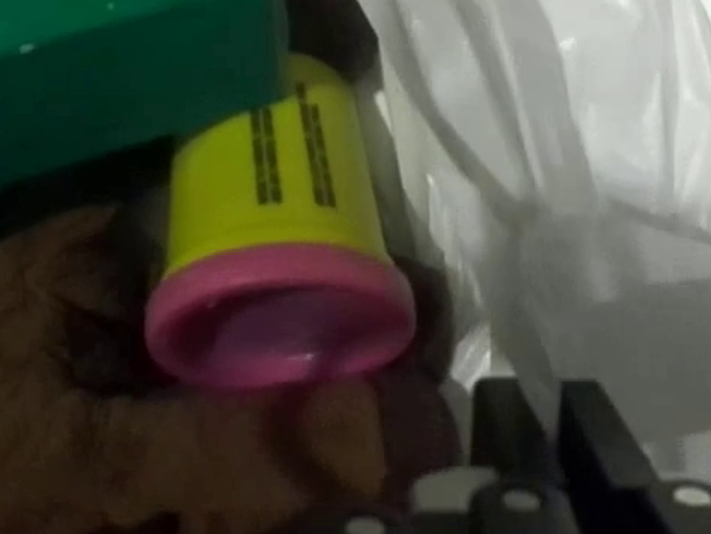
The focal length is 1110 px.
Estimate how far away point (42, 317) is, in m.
0.22
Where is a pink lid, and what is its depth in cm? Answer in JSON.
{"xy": [279, 314], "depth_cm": 20.4}
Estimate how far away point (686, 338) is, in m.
0.22
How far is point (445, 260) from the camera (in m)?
0.24
